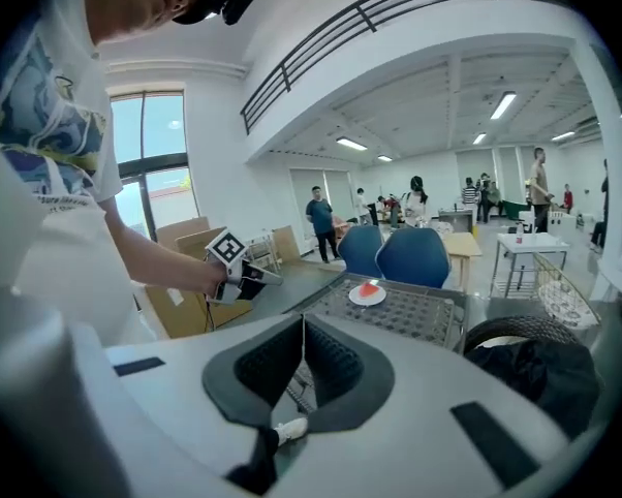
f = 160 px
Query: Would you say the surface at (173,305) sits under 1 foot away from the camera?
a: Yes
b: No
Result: b: No
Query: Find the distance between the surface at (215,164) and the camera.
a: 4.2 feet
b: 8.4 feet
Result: b: 8.4 feet
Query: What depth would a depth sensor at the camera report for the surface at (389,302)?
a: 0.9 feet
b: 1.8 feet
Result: b: 1.8 feet
